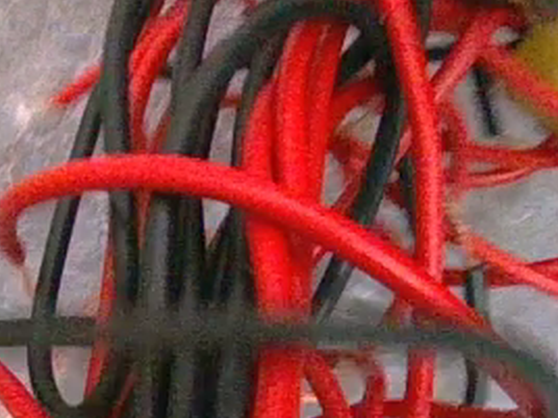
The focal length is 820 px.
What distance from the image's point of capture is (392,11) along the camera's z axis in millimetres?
95

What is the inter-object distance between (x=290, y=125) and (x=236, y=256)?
0.61 inches

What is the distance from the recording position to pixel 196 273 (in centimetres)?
7.3

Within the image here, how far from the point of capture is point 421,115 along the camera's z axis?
93mm

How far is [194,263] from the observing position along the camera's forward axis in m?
0.073

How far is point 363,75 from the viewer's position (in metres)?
0.101

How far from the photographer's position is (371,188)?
97mm

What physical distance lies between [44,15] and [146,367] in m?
0.142

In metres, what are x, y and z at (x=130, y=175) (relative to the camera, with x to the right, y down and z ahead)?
(-0.013, -0.003, 0.071)

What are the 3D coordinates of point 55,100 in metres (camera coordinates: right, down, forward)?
(-0.051, -0.024, 0.183)

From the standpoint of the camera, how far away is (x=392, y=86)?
0.322ft

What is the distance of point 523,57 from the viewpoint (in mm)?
132

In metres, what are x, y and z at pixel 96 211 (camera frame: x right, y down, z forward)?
(-0.039, 0.000, 0.174)

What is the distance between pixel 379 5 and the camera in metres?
0.096

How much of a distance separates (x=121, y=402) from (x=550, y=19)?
0.260 feet
